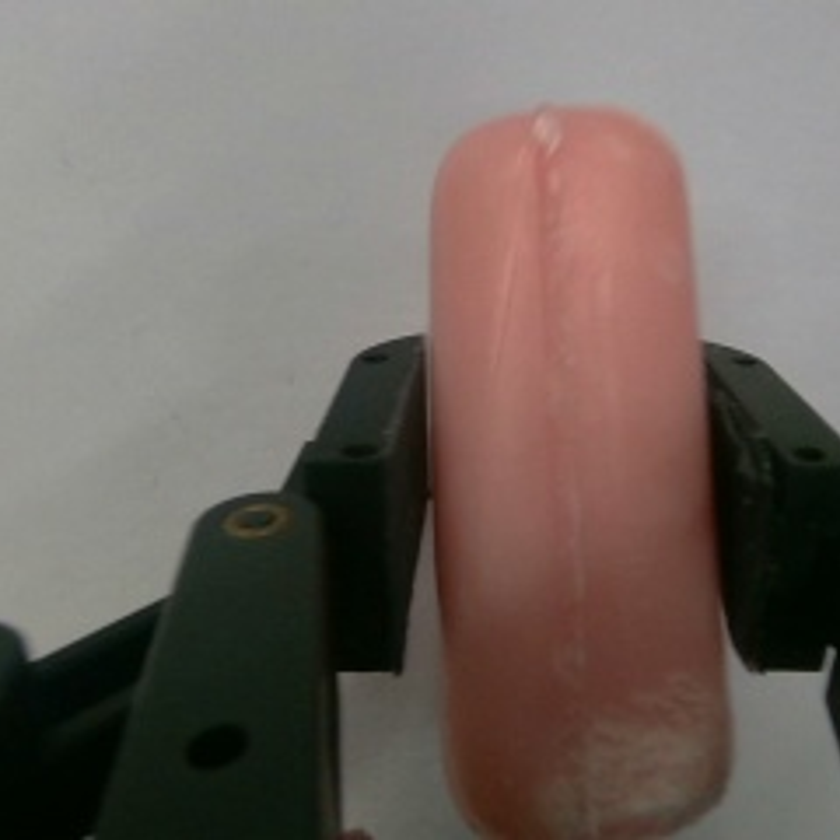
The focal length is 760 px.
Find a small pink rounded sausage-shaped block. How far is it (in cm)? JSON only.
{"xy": [589, 719], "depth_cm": 7.4}
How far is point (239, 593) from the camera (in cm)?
6.5
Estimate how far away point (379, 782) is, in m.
0.12
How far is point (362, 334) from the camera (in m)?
0.14
